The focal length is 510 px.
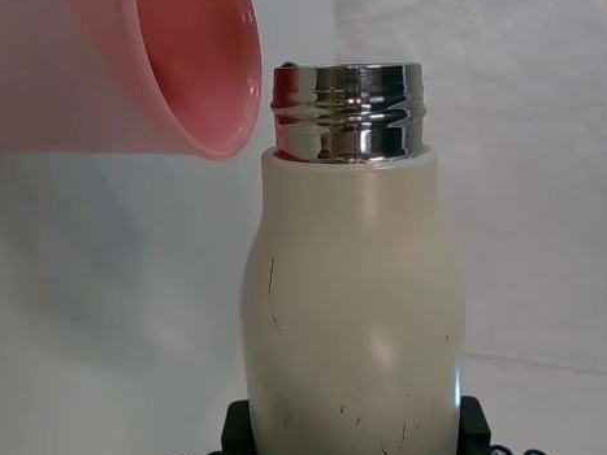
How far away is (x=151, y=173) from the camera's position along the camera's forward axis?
0.836 feet

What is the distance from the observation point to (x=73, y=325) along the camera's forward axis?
0.20m

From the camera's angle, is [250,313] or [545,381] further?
[545,381]

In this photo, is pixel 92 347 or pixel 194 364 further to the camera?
pixel 194 364

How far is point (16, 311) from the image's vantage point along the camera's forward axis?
0.589 feet

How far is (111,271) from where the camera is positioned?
0.23 meters

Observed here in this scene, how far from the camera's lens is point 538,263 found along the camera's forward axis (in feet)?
1.74

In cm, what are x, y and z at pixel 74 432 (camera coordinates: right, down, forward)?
(-8.9, 8.0, 20.0)

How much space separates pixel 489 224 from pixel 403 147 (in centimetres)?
46.1

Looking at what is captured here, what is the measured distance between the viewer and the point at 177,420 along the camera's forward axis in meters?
0.26

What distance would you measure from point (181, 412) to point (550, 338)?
41.4cm

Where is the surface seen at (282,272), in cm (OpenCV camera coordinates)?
(-0.5, 1.2, 13.7)

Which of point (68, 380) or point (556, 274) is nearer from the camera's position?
point (68, 380)

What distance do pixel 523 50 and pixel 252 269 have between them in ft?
1.72

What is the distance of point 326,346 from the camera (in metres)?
0.13

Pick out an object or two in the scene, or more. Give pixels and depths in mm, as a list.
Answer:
- bottle [355, 360]: 133 mm

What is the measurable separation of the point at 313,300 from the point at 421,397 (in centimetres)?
4.2

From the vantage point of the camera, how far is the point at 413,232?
0.13 metres
